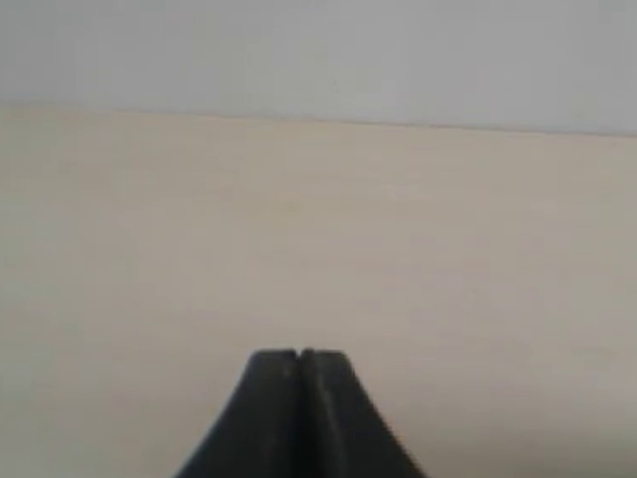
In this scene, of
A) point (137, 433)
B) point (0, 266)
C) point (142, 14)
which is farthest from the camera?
point (142, 14)

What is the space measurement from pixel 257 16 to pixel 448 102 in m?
0.174

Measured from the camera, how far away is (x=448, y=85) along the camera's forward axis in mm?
685

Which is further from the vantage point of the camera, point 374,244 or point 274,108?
point 274,108

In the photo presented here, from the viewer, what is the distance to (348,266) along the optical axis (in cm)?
52.8

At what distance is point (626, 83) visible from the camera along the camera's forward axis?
0.673 meters

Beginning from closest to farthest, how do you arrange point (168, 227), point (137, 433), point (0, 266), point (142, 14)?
point (137, 433)
point (0, 266)
point (168, 227)
point (142, 14)

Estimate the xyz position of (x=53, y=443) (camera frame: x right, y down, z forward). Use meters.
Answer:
(-0.127, 0.097, 0.402)

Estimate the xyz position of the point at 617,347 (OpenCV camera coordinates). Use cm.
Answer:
(16.5, 5.9, 47.1)

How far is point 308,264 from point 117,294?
0.119 meters

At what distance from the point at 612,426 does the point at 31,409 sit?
0.288m

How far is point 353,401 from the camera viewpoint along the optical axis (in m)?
0.101

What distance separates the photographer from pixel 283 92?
2.289ft

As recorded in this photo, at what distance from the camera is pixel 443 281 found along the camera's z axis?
51.7 centimetres

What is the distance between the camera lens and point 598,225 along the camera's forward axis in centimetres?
57.6

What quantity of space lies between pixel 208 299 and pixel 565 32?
361mm

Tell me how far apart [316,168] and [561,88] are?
8.49 inches

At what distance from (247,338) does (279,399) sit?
371 millimetres

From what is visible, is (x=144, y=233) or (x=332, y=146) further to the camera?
(x=332, y=146)

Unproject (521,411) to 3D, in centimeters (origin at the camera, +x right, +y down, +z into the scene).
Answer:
(10.2, 8.6, 42.8)

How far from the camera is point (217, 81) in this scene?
0.696m

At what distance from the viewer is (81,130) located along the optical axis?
67.8 centimetres

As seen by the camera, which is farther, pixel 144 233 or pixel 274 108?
pixel 274 108
